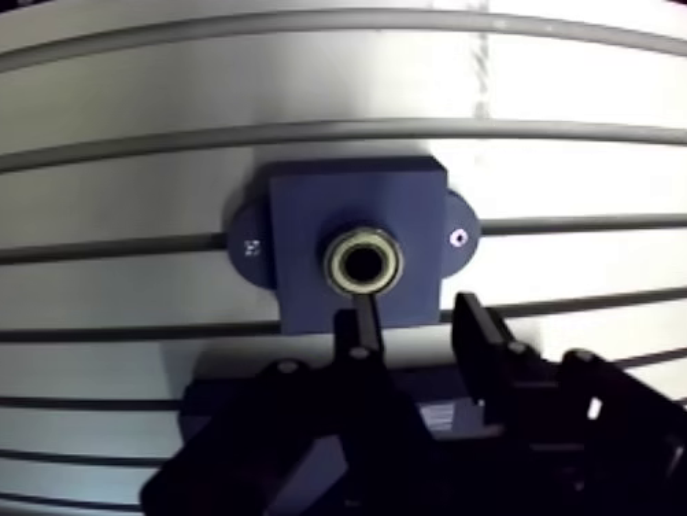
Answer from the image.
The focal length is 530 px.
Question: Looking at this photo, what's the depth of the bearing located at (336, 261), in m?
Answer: 0.222 meters or so.

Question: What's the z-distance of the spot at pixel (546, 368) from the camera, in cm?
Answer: Its depth is about 13.0 centimeters.

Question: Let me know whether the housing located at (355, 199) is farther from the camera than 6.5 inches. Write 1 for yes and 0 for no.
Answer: 1

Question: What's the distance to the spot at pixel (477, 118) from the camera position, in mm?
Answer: Estimated at 233 millimeters.

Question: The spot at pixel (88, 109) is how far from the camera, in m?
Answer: Approximately 0.213 meters.

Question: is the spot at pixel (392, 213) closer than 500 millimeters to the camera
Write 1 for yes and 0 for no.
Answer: 1

